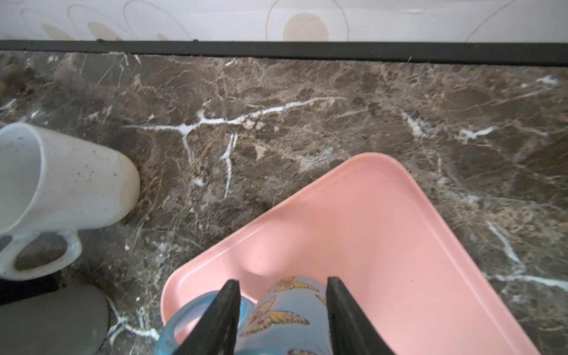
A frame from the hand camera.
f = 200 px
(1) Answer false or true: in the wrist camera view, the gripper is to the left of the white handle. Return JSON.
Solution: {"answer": "false"}
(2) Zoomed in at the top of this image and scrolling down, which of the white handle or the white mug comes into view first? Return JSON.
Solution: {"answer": "the white mug"}
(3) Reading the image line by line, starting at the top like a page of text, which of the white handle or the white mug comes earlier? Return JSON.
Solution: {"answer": "the white mug"}
